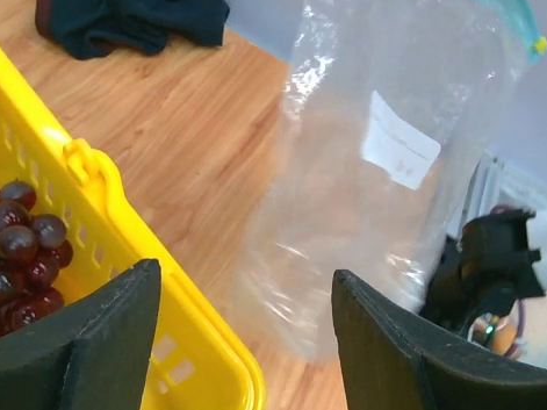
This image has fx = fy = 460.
Query: How far away from the viewer does the point at (365, 321) sit?
(a) 106 mm
(b) 176 mm
Result: a
Query: Say which is more distant from the camera: the point at (227, 63) or the point at (19, 170).
(a) the point at (227, 63)
(b) the point at (19, 170)
Result: a
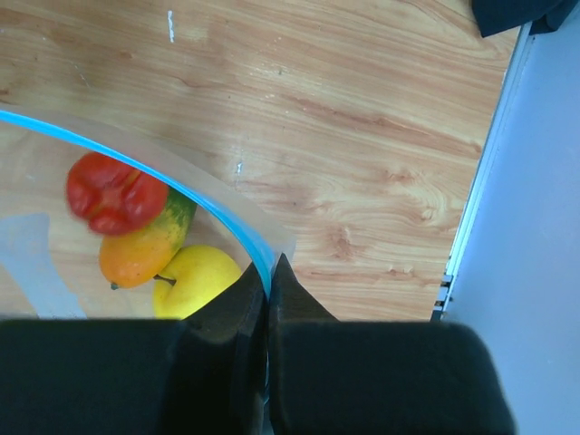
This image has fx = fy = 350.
Query: How far away from the viewer does the point at (107, 124) sit?
(a) 200 mm
(b) 519 mm
(c) 322 mm
Result: c
Query: Say which is more distant from the camera: the point at (493, 88) or the point at (57, 158).
(a) the point at (493, 88)
(b) the point at (57, 158)
Result: a
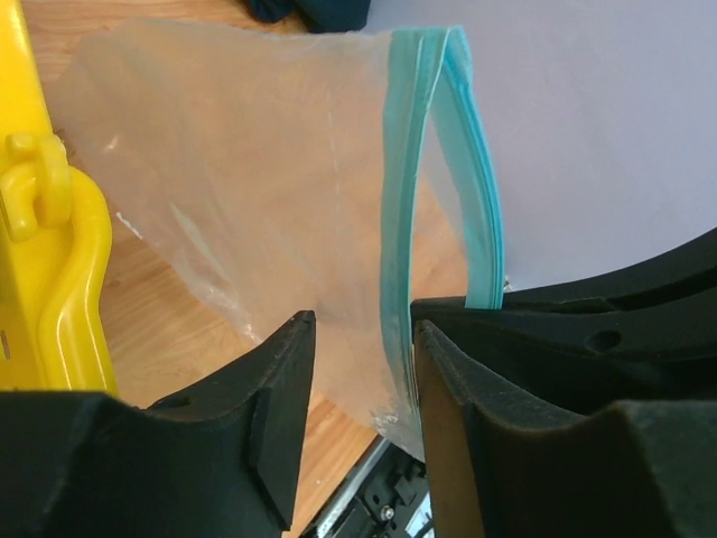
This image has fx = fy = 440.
Query: How far away from the viewer does the point at (235, 373) sit?
(a) 174 mm
(b) 50 mm
(c) 325 mm
(d) 93 mm
Result: d
Query: Say which is more distant from the camera: the point at (484, 30) or the point at (476, 300).
(a) the point at (484, 30)
(b) the point at (476, 300)
Result: a
